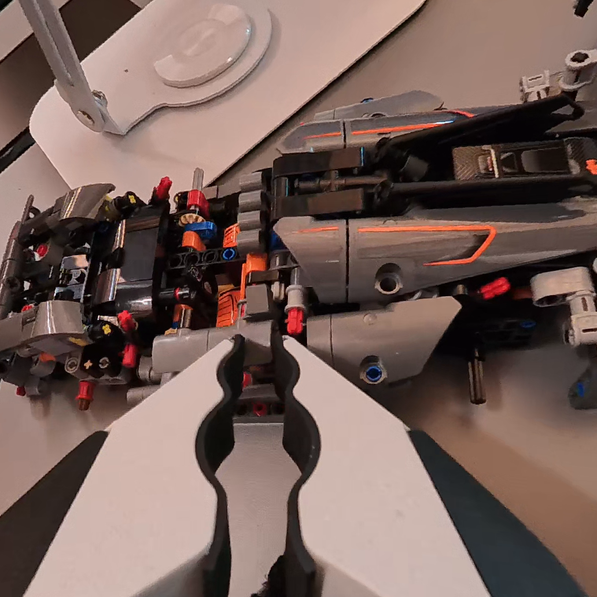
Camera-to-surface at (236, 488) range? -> 176mm
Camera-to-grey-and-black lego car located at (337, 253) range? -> 147mm
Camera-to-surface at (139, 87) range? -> 311mm
